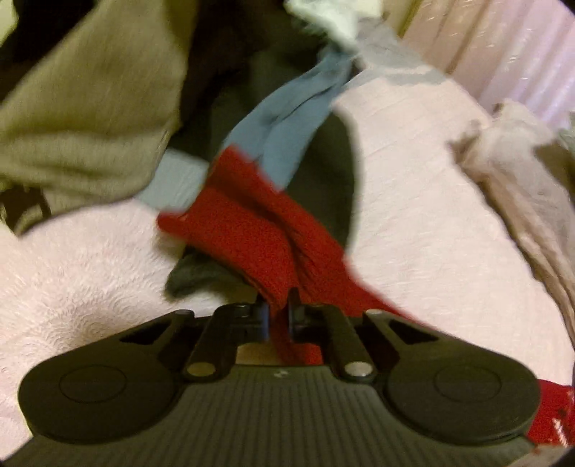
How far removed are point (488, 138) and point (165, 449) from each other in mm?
506

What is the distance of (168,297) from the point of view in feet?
0.56

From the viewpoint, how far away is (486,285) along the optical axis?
250 mm

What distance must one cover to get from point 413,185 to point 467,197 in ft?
0.36

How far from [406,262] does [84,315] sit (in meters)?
0.28

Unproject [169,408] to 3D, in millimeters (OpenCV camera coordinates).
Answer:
(-26, 39, 47)

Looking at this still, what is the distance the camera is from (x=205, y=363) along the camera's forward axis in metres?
0.06

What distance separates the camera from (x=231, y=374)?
62mm

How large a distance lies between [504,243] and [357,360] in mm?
396

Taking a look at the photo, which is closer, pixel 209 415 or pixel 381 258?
pixel 209 415

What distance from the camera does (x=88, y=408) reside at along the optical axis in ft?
0.13

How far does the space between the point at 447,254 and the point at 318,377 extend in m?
0.27

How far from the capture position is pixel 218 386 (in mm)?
57

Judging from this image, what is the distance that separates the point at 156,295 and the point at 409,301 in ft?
0.69

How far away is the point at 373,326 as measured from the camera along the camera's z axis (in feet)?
0.27

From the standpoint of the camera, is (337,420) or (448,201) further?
(448,201)

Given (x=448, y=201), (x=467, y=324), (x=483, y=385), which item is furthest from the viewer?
(x=448, y=201)

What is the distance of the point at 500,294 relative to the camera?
24.9 centimetres

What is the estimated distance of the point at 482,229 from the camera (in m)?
0.30

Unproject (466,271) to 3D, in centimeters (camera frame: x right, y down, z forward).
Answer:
(21.1, 4.1, 25.3)

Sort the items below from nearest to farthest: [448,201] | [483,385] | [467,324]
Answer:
[483,385] → [467,324] → [448,201]

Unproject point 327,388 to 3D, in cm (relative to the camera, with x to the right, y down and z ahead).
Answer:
(1.1, 3.8, 5.7)

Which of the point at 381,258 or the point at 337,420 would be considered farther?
the point at 381,258
